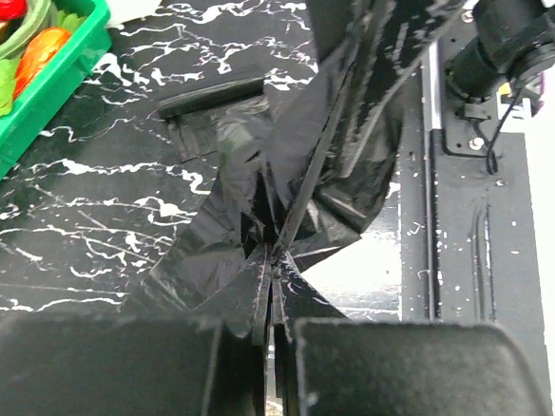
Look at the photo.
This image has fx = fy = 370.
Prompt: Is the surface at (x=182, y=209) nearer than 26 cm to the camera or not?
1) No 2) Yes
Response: 1

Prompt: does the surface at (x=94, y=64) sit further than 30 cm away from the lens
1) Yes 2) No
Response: 1

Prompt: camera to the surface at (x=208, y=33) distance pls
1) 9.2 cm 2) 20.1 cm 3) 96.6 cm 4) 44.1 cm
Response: 4

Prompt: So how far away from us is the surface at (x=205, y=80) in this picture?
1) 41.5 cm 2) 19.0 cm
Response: 1

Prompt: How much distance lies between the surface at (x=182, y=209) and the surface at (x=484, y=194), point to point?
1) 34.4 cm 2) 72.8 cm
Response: 1

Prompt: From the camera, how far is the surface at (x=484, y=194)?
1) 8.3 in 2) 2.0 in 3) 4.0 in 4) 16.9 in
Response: 4

